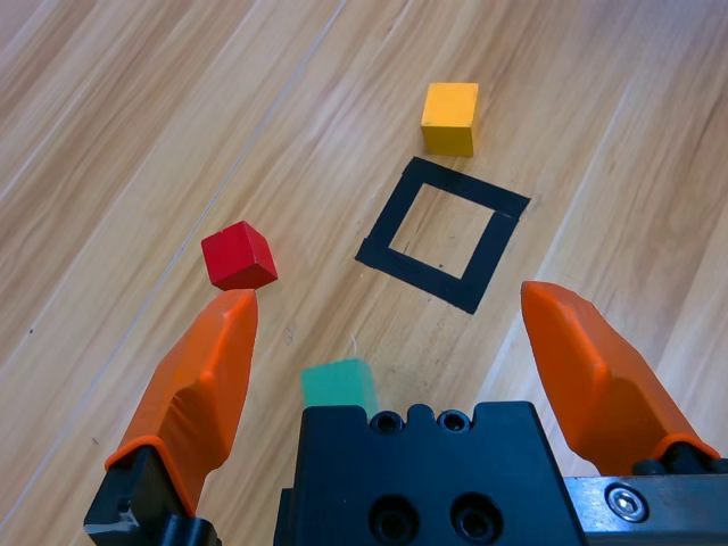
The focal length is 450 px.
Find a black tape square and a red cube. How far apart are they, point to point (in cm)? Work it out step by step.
Black tape square: pixel (414, 282), depth ≈ 34.2 cm
Red cube: pixel (239, 254), depth ≈ 34.0 cm
Difference in the image plane ≈ 13.5 cm
Depth difference = 34.2 − 34.0 = 0.2 cm
Straight-line distance = √(difference in the image plane² + depth difference²) = √(13.5² + 0.2²) = 13.5 cm
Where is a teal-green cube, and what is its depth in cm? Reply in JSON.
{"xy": [337, 385], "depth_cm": 29.0}
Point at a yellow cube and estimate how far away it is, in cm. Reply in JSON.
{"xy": [451, 116], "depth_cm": 33.5}
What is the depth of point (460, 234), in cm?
34.6
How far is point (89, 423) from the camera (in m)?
0.371
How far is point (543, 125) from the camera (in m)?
0.358
